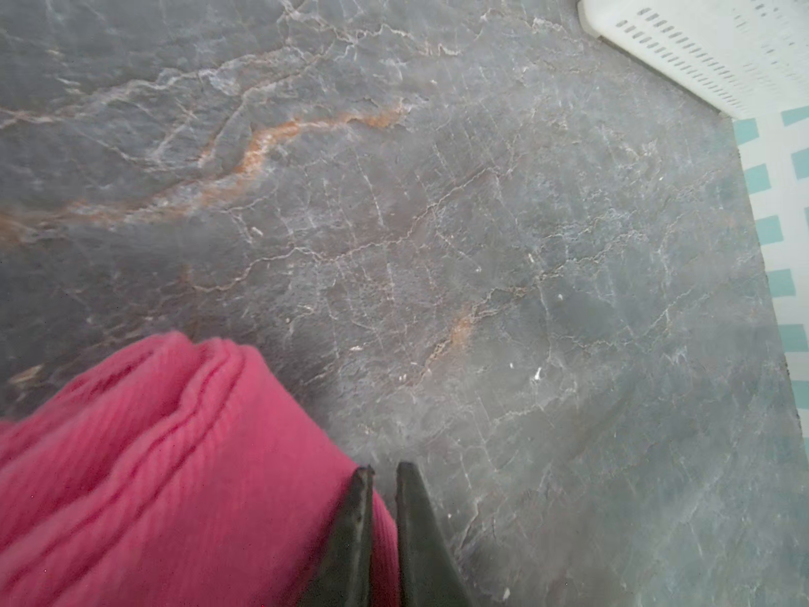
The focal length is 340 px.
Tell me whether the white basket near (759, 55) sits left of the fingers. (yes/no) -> no
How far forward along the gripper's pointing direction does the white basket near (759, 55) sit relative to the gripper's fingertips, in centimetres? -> Approx. 25.7 cm.
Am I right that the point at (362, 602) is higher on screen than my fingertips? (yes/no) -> No.
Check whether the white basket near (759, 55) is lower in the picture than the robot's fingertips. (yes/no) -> No.
